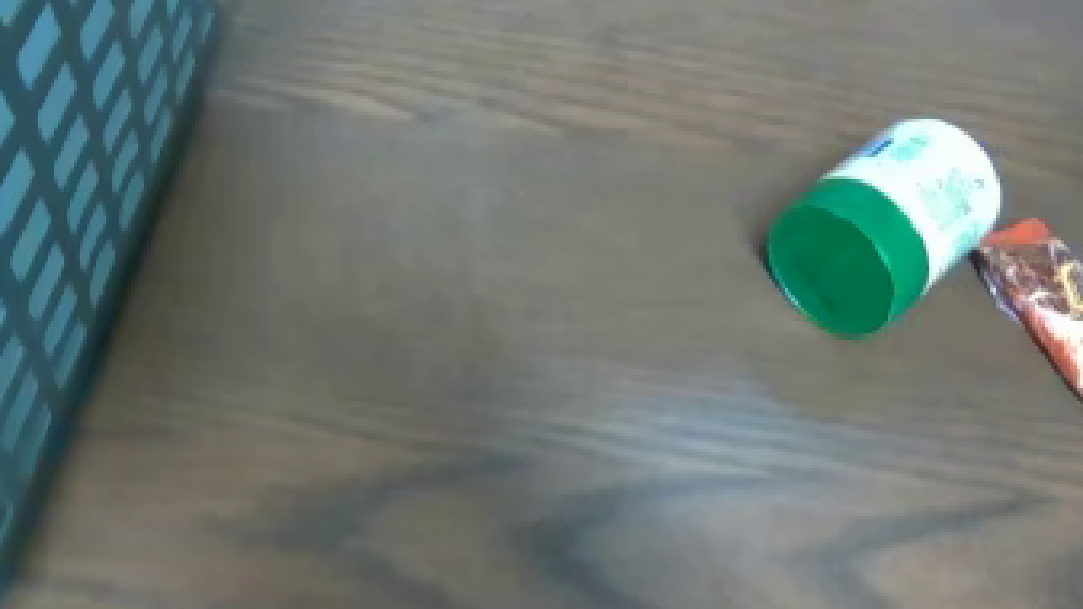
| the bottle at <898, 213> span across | 0.062m |
